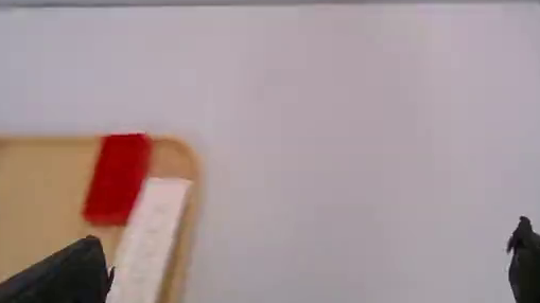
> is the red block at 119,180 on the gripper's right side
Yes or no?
No
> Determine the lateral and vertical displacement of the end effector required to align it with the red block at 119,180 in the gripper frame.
Left by 5.2 in, down by 4.0 in
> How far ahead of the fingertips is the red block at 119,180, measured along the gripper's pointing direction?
6.6 in
